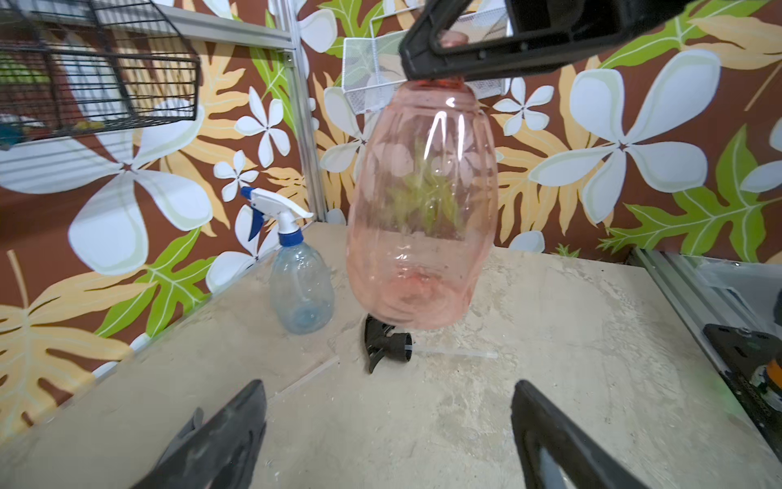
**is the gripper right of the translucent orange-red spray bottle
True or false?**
False.

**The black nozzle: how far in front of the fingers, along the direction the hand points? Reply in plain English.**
Looks like 19.1 cm.

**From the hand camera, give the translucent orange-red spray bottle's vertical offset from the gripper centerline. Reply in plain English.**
Around 4.4 cm up, I think.

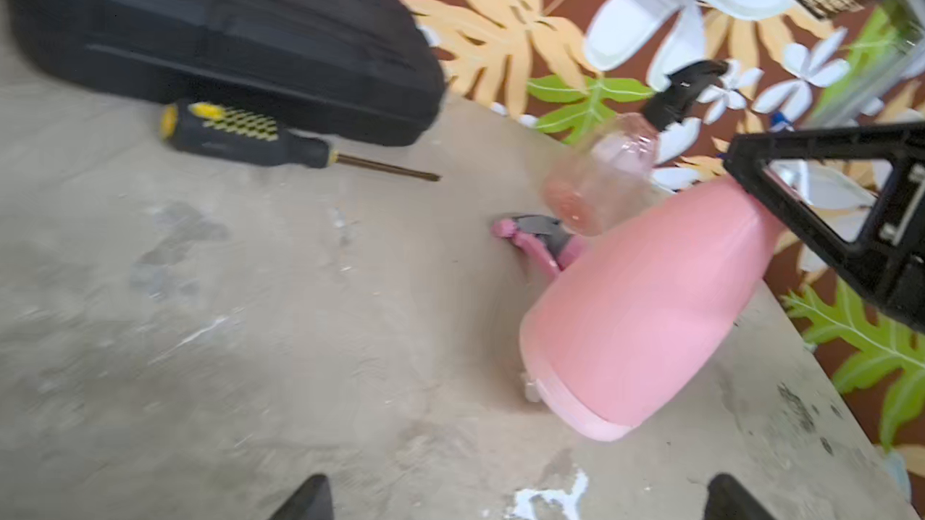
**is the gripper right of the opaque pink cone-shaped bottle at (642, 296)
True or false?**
False.

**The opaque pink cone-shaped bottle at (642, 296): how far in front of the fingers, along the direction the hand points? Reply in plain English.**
Looks like 12.6 cm.

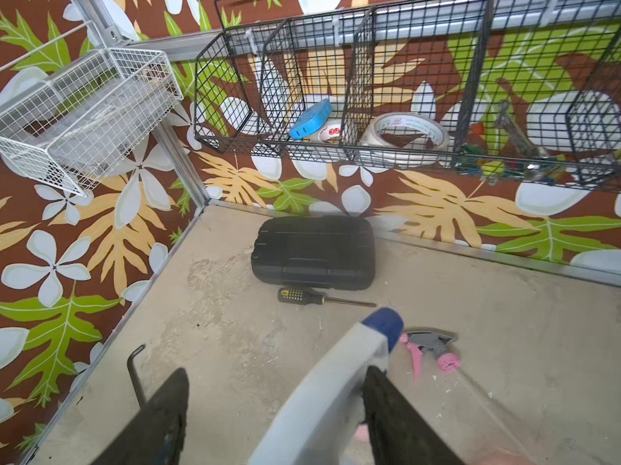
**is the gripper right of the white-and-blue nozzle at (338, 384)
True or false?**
False.

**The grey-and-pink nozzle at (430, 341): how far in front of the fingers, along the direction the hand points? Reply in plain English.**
Looks like 25.1 cm.

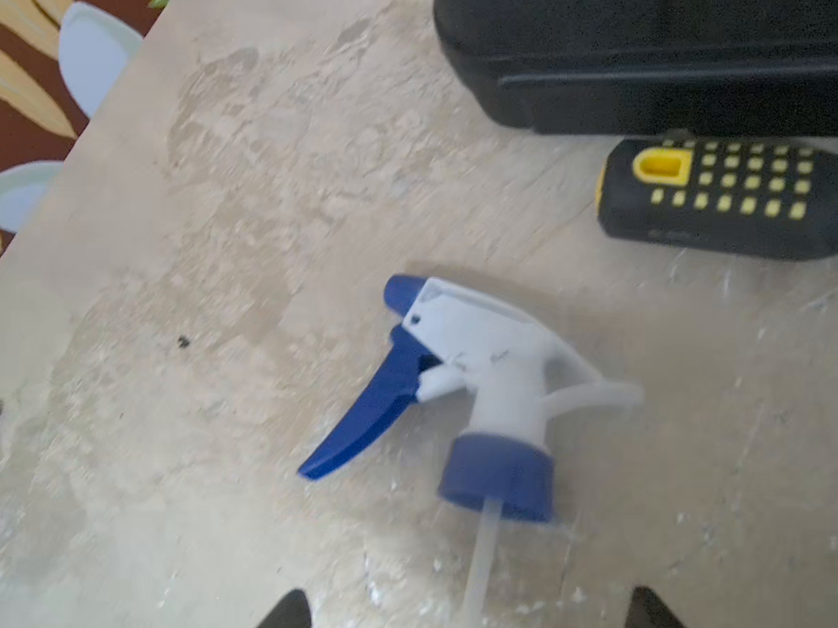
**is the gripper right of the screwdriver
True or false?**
False.

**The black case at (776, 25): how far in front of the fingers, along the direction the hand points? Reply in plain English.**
Looks like 6.7 cm.

